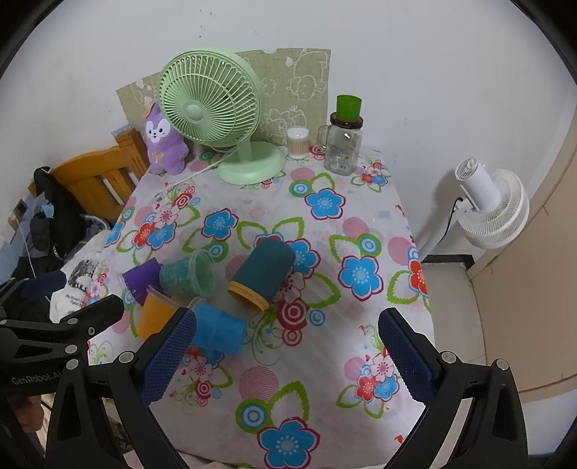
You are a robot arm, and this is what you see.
[request] Could you check which is nearer to the camera, the point at (224, 367) or the point at (326, 163)?
[reply] The point at (224, 367).
[request] Straight-line distance, the point at (326, 163) to the point at (224, 367)? No need to be exact.
[reply] 477 millimeters.
[request] From the camera's viewpoint, is the point at (327, 347) closer in than the point at (442, 271)? Return a boolean.
[reply] True
